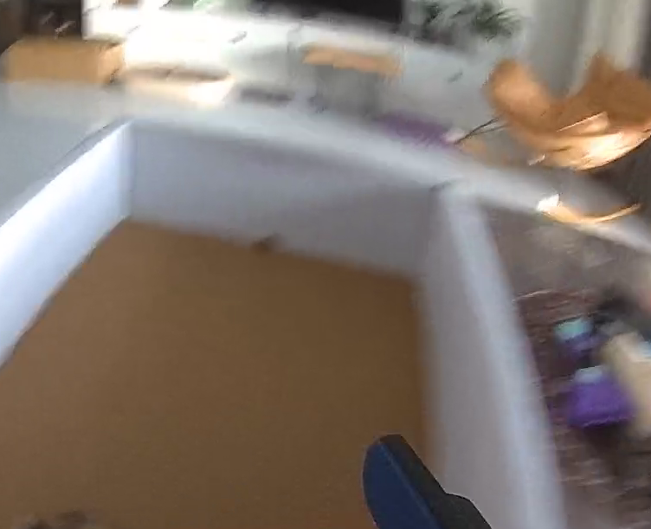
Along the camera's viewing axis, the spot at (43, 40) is 2594 mm out.
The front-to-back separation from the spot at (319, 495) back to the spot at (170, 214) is 217 mm.
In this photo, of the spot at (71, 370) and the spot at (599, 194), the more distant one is the spot at (599, 194).
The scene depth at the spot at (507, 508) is 241 mm.
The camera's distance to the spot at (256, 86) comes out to 2919 mm.
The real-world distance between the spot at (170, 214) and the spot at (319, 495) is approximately 333 mm.
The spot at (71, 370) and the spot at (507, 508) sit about 306 mm from each other.
